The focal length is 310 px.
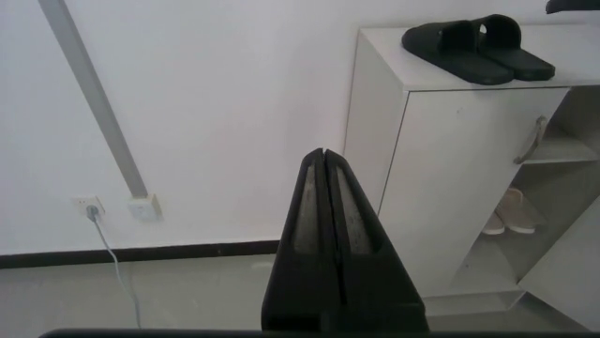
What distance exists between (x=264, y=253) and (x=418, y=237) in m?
0.499

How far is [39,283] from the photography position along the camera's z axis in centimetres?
85.6

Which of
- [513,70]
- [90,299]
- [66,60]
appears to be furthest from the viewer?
[90,299]

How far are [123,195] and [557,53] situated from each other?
937 mm

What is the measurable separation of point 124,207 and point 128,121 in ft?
0.838

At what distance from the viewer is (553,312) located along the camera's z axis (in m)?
0.884

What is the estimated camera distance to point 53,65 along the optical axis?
55.9 centimetres

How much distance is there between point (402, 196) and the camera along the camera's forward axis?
507 millimetres

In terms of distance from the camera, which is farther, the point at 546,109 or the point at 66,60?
the point at 66,60

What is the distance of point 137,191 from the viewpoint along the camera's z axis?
2.424ft

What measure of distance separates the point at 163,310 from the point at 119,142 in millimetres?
469

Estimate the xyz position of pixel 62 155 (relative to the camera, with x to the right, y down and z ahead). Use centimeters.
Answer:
(-52.4, -3.6, 67.2)

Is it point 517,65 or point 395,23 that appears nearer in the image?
point 517,65

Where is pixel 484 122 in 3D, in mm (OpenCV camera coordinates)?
(261, -69, 430)

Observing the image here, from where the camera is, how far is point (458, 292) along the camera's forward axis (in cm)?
77.9

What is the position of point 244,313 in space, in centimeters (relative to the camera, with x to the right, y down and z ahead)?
(-14.9, 38.4, 83.2)

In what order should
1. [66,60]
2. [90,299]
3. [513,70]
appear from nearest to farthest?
[513,70] < [66,60] < [90,299]

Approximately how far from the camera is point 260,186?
0.784 metres

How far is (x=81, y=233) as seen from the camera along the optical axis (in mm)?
823

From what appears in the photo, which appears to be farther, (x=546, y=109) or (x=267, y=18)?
(x=267, y=18)

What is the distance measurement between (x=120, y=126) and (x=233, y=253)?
47.9 cm

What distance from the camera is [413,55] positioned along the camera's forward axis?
0.454 meters

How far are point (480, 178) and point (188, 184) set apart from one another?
62.5 cm
